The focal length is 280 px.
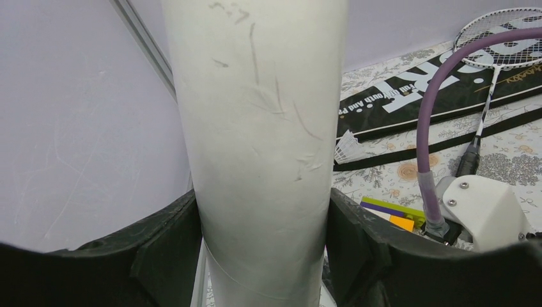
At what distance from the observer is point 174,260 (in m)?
0.09

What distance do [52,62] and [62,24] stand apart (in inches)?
3.26

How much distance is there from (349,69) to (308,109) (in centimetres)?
73.5

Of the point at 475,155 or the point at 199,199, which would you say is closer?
the point at 199,199

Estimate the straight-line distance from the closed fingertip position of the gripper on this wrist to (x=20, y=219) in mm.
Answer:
324

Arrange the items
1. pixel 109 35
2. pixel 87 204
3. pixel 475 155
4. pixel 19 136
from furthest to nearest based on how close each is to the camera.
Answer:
pixel 109 35 > pixel 475 155 > pixel 87 204 > pixel 19 136

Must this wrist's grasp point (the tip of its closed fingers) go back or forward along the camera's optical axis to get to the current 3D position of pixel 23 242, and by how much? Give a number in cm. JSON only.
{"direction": "forward", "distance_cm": 15.3}

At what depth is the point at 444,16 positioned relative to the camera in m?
0.68

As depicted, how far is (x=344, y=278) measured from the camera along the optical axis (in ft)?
0.35

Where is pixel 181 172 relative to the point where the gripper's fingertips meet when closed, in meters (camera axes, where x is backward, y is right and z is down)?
(-0.528, -0.223, 0.020)

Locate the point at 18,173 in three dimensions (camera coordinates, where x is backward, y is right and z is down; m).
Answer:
(-0.315, -0.294, 0.020)

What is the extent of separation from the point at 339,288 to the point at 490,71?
0.66m

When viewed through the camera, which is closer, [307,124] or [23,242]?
[307,124]

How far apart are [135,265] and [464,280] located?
68 mm

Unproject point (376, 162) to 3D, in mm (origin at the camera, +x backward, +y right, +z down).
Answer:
(-511, 193, 12)

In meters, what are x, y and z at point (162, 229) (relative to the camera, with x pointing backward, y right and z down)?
(-0.083, -0.033, 0.022)

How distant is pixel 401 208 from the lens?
0.41 m

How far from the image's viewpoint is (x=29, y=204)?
317 millimetres

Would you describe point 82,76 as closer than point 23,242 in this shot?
No

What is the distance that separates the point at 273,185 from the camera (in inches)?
3.66

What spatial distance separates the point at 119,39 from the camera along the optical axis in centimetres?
57.0

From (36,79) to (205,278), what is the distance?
386 millimetres

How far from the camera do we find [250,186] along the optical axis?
9.3cm

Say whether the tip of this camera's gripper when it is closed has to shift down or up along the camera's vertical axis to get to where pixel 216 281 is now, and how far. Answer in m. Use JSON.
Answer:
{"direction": "down", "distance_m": 0.039}

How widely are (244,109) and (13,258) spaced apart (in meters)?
0.06

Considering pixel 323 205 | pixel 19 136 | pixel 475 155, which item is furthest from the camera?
pixel 475 155

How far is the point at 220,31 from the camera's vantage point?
0.07 meters
